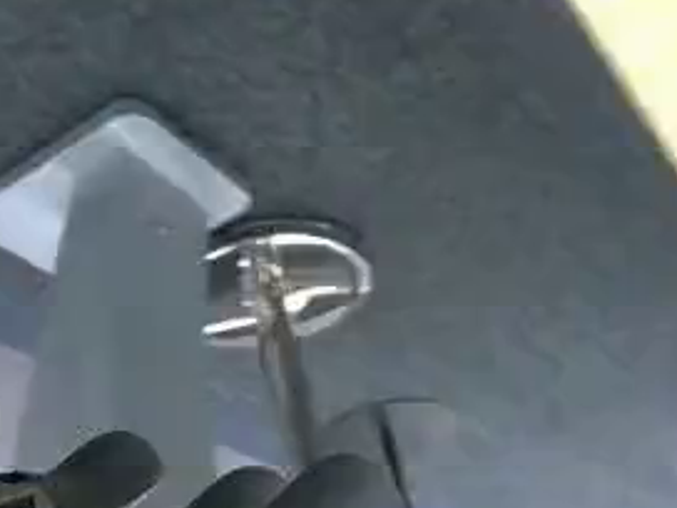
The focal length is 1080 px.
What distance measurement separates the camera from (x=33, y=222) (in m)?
1.429

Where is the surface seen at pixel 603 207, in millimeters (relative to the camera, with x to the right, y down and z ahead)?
(382, -71, 1758)

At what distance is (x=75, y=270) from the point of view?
1.293m

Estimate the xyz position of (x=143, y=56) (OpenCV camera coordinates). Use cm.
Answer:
(-23.3, -23.7, 126.7)

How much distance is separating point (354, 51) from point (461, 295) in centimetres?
66.4

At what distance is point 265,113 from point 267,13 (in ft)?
0.566

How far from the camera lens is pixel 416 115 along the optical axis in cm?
146.8

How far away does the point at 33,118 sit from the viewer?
131.0 cm

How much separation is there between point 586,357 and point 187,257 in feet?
3.319

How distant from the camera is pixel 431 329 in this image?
1977 millimetres

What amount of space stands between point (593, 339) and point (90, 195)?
1106 mm

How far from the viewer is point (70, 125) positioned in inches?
52.57

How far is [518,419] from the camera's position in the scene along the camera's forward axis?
2.365m

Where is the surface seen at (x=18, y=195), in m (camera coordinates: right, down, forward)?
(-0.420, -0.077, 1.373)

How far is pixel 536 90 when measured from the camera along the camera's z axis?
1484mm

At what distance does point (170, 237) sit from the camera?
1406mm

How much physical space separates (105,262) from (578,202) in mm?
773
